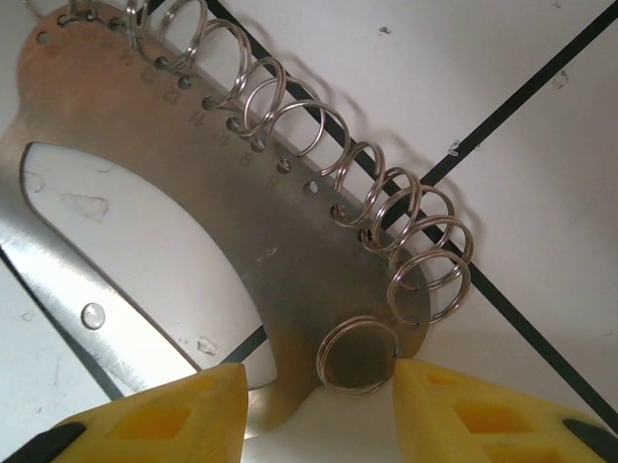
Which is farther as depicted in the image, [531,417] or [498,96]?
[498,96]

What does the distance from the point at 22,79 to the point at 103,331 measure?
0.085 m

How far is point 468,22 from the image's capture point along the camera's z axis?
11.5cm

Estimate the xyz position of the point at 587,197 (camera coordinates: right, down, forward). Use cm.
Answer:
(7.7, -0.9, 10.7)

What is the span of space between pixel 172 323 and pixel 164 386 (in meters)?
0.039

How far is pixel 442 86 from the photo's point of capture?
0.114m

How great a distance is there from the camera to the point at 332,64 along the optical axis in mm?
117

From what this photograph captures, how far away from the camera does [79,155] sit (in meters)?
0.122

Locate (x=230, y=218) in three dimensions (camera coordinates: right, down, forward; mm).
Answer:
(-23, -4, 115)

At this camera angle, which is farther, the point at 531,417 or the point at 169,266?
the point at 169,266

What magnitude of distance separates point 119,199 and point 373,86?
8.3cm

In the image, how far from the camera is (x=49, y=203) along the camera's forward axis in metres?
0.121

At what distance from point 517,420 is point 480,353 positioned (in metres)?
0.042

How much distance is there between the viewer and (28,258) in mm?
120

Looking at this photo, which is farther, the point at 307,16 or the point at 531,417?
the point at 307,16

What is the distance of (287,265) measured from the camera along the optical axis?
4.42 inches

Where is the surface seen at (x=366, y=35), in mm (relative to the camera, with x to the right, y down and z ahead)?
(17, -58, 117)

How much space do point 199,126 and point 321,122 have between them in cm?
3.7

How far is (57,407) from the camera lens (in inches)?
4.52

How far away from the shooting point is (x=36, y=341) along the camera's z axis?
0.117m

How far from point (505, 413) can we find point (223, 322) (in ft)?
0.245
